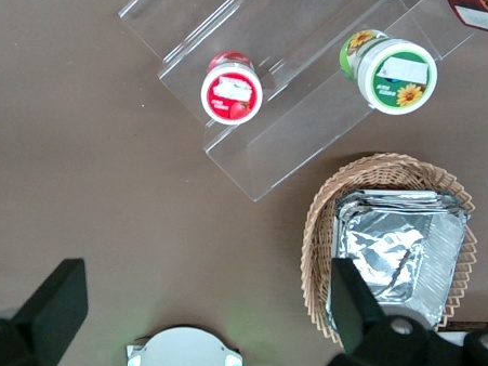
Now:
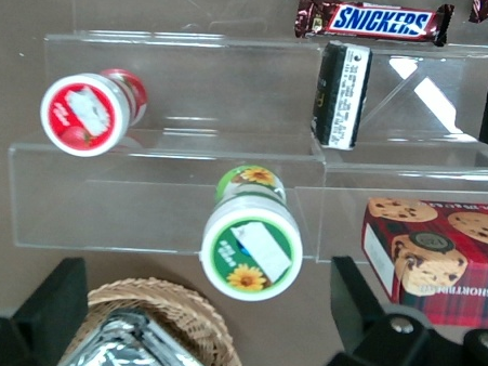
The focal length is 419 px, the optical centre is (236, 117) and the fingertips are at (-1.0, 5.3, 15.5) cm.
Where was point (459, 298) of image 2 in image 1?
out of view
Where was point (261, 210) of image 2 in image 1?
[384, 51]
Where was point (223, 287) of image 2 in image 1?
[399, 111]
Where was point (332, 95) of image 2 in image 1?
out of view
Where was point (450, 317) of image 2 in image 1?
out of view
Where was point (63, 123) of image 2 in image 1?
[225, 109]
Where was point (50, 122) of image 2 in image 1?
[218, 115]
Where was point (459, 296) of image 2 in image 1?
out of view
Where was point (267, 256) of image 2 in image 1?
[410, 72]
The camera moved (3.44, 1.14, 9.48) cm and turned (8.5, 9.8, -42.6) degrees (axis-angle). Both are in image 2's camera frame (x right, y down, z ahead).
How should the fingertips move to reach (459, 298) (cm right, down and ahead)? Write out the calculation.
Match in image 1: out of view, so can't triangulate
Estimated depth ≈ 22.1 cm
Right of the camera ≈ 11.9 cm
Down from the camera ≈ 9.7 cm
From the fingertips = (right, down, depth) - fingertips = (11.9, 9.7, 22.1) - (-1.0, 5.3, 15.5) = (12.9, 4.4, 6.6) cm
If I closed now, would that point be between the fingertips? no
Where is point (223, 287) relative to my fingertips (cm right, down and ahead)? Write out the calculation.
Match in image 1: (399, 111)
Lens distortion: small
Without the rotation = (399, 111) rotated by (-8.5, -9.8, 42.6) degrees = (271, 252)
Shift in x = 271 - 223 = 48 px
Pixels from centre = 271 - 236 = 35 px
Depth = (focal length × move right - pixels from centre × move ahead) / shift = (419 × 3.44 - 35 × 9.48) / 48 = (1441.36 - 331.8) / 48 = 1109.56 / 48 = 23.1 cm
Right of the camera = (x - centre x) × depth / focal length = (223 - 236) × 23.1 / 419 = -0.7 cm
Down from the camera = (y - centre y) × depth / focal length = (287 - 117) × 23.1 / 419 = 9.4 cm
From the fingertips = (right, down, depth) - fingertips = (-0.7, 9.4, 23.1) - (-1.0, 5.3, 15.5) = (0.3, 4.1, 7.6) cm
If I closed now, would that point be between the fingertips? no
